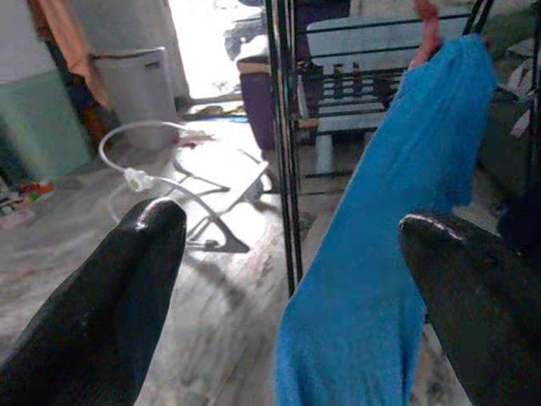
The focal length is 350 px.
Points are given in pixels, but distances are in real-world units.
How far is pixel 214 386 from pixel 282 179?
53.3 cm

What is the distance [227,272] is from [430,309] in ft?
3.606

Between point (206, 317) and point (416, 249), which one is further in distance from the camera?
point (206, 317)

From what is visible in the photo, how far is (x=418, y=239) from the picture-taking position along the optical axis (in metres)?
0.094

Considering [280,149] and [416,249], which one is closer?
[416,249]

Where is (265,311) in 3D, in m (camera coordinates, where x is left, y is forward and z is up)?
(0.023, 1.006, -0.311)

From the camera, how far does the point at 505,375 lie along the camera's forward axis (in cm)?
6.3

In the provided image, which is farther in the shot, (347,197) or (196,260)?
(196,260)

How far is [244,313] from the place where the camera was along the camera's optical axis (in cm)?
100.8

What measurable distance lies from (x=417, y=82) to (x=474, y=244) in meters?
0.212

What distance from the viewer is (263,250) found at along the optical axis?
122.0cm

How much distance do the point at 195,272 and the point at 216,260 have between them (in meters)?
0.082

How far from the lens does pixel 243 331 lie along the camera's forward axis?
0.961 metres

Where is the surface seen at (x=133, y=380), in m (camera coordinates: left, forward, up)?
(0.029, 0.071, -0.036)

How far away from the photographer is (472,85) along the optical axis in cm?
26.8

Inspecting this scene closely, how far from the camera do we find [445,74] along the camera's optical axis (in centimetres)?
25.6

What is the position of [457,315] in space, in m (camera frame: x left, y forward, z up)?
(-0.040, 0.075, -0.024)

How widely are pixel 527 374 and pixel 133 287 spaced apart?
0.074 metres

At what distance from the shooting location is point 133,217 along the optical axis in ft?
0.268

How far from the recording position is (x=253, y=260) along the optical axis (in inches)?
46.61

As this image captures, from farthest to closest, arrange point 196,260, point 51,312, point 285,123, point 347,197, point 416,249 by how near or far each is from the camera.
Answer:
1. point 196,260
2. point 285,123
3. point 347,197
4. point 416,249
5. point 51,312

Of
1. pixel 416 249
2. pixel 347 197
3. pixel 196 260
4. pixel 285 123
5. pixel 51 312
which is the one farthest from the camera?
pixel 196 260

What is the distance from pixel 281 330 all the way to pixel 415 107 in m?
0.189
